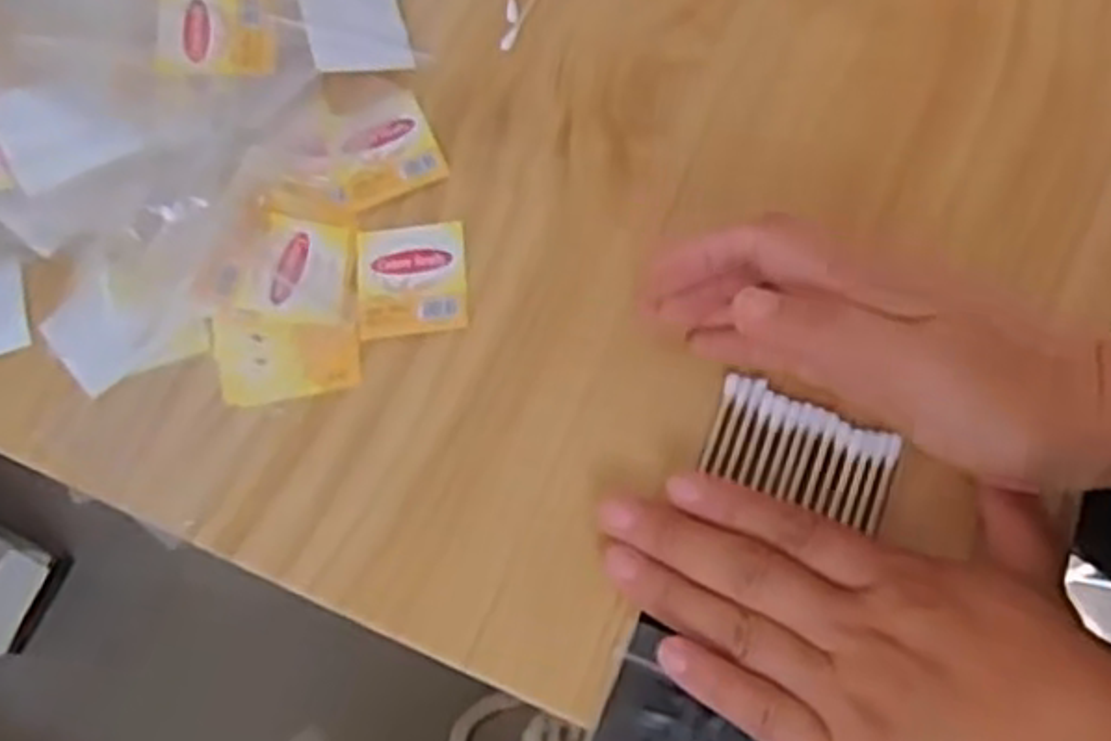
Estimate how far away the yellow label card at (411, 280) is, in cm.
40.1
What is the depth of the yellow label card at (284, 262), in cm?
40.1
